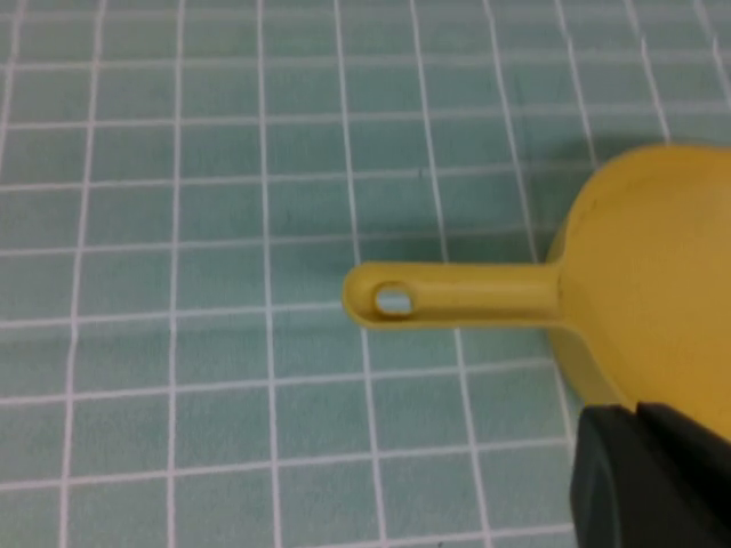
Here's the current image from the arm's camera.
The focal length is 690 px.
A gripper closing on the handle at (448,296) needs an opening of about twenty-eight millimetres.
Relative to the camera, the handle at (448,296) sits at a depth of three hundred ten millimetres.
